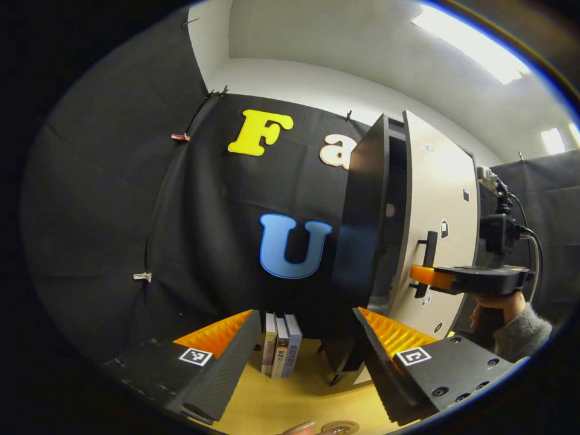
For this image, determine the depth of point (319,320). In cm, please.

79

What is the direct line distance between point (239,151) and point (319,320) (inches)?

39

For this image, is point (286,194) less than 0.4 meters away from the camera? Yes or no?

No.

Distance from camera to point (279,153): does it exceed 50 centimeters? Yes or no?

Yes.

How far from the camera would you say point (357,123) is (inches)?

42

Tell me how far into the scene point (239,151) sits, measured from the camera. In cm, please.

87

